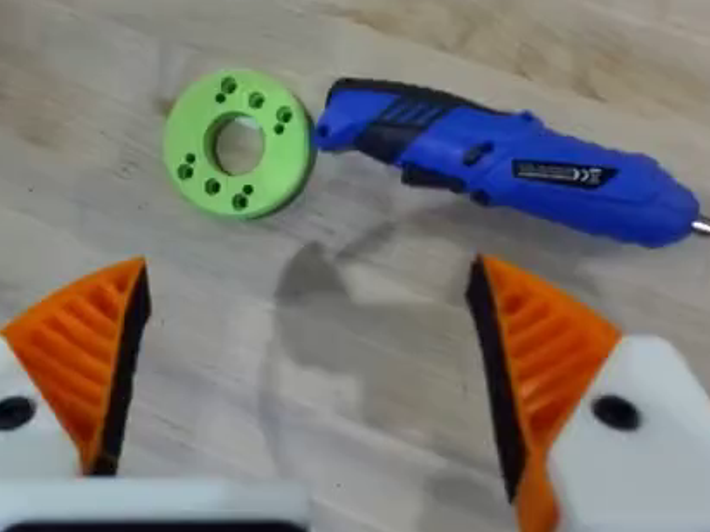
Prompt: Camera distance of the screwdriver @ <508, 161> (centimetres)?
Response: 33.3 cm.

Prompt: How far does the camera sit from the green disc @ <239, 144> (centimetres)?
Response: 38.6 cm.

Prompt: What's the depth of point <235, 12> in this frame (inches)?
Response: 15.1 in.

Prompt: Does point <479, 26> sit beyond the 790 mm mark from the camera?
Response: No.

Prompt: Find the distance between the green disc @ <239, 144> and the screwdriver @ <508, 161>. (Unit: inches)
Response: 6.3 in.

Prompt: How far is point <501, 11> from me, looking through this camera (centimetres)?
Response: 37.3 cm.

